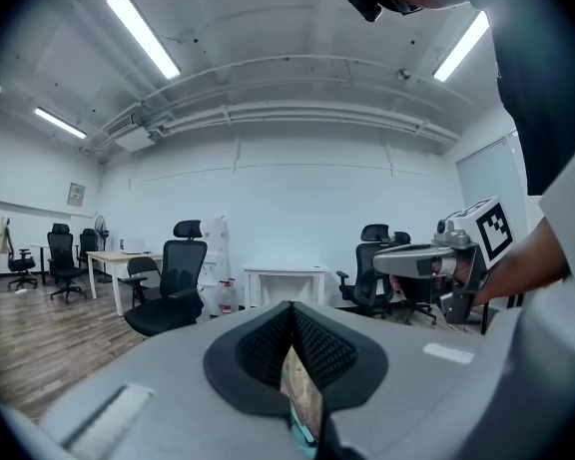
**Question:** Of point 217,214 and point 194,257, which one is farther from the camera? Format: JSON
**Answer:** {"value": "point 217,214"}

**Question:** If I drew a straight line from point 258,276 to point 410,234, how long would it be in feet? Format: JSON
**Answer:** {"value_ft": 8}

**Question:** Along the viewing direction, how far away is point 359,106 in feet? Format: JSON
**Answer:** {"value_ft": 5}

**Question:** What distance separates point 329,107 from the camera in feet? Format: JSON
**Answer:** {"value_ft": 5}

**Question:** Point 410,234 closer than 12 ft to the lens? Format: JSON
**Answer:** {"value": true}

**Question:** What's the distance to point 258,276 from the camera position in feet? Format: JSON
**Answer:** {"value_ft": 6}

